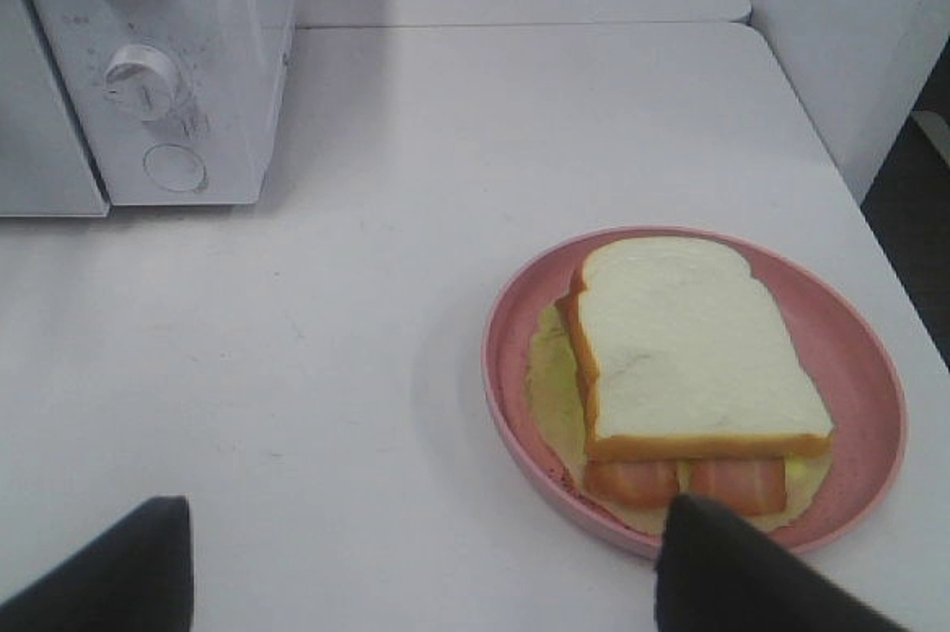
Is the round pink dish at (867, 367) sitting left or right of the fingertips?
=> right
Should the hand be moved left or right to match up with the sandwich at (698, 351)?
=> right
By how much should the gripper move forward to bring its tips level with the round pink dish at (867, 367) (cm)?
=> 28.4
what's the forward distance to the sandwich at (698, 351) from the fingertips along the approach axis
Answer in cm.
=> 26.3
